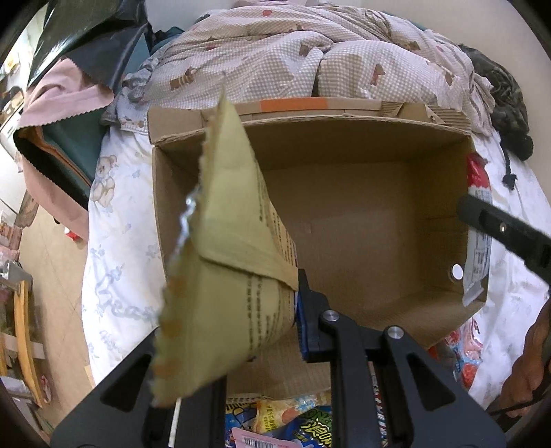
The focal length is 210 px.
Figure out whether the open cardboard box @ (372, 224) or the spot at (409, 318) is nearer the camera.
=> Closer: the spot at (409, 318)
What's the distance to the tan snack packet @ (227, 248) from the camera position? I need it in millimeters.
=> 57 millimeters or so.
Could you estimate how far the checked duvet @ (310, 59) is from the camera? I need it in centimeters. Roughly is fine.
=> Estimated at 32 centimeters.
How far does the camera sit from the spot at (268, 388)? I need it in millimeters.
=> Looks like 120 millimeters.
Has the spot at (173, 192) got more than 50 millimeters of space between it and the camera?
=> yes
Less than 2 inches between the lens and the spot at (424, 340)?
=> no
